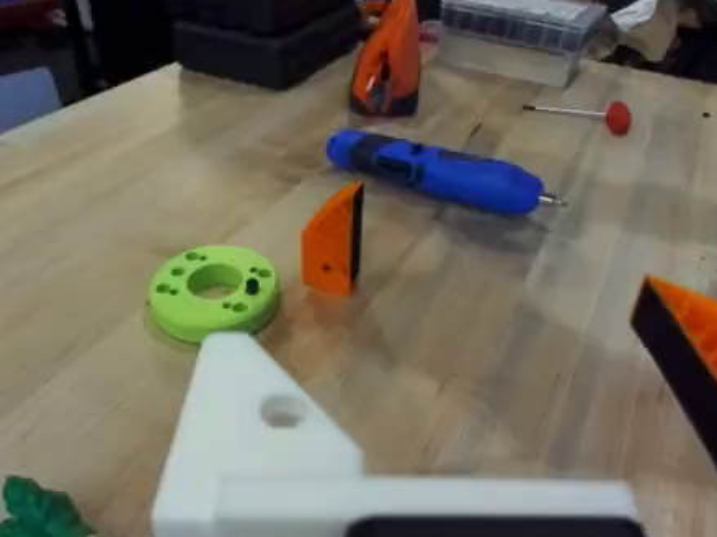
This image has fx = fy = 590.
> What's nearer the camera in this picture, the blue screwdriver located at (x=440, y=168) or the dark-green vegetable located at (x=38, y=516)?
The dark-green vegetable
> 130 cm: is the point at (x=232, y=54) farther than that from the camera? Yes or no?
No
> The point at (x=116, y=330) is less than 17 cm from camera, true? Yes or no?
No
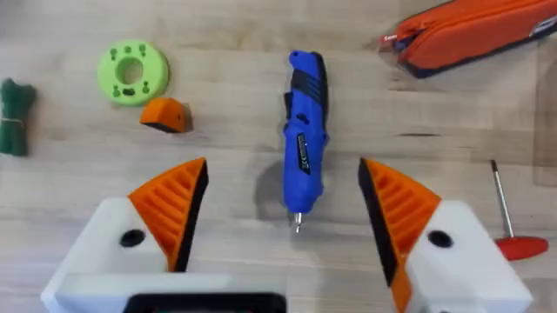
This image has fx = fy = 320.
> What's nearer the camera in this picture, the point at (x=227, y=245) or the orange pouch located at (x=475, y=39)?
The orange pouch located at (x=475, y=39)
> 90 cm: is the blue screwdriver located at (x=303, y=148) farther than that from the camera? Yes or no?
No
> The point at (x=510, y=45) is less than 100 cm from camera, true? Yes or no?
Yes
